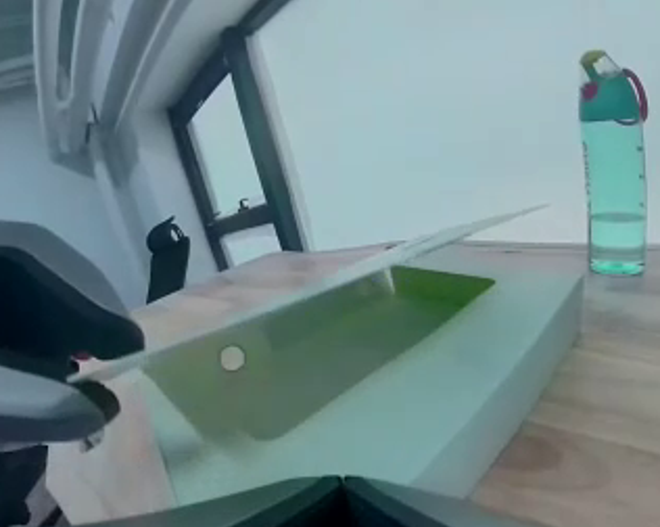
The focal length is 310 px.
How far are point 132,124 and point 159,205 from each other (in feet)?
1.910

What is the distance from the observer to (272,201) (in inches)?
58.59

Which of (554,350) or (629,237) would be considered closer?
(554,350)

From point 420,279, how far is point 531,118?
682 mm

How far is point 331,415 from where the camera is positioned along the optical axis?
14.7cm

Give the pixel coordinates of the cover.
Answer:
(299, 306)

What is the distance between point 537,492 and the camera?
118 millimetres

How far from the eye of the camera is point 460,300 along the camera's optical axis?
0.301 meters

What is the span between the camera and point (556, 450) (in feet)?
0.454

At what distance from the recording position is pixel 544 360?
18.2 cm

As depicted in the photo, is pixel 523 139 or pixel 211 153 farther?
pixel 211 153

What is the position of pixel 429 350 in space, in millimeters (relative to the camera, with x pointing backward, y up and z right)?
(-184, -53, 62)

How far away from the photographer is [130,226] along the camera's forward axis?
7.714 feet

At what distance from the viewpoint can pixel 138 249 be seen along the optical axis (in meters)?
2.381

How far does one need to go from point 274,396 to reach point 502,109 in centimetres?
89.0

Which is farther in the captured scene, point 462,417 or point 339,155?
point 339,155

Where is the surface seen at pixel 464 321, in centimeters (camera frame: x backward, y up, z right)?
(-20.7, -3.9, 9.5)

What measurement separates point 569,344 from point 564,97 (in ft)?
2.408
